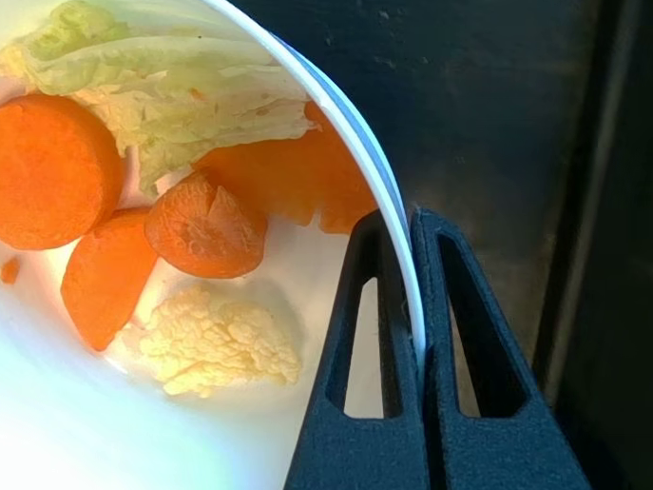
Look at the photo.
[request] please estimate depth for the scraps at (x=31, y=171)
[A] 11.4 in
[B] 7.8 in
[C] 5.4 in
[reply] C
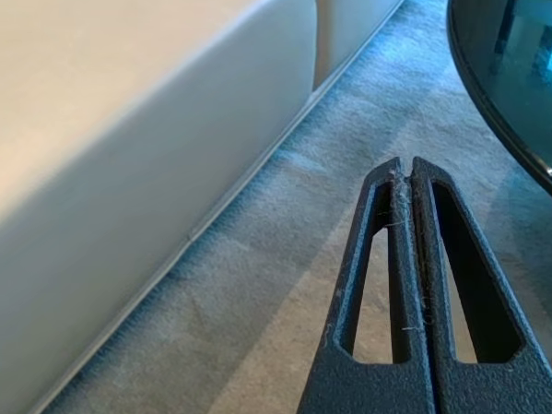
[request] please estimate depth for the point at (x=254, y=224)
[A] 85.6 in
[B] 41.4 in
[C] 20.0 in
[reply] B
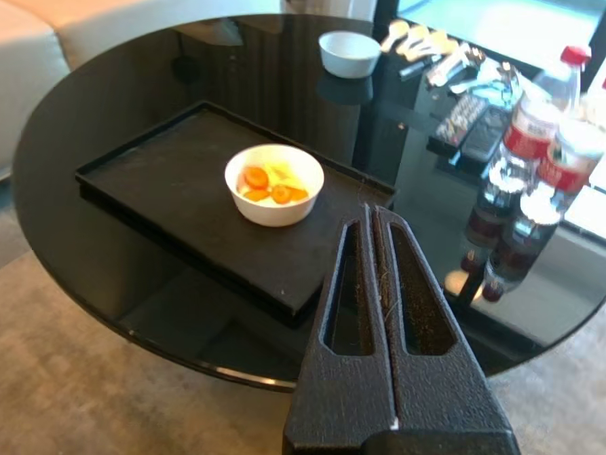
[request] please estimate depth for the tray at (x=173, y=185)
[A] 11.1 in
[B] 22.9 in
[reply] B
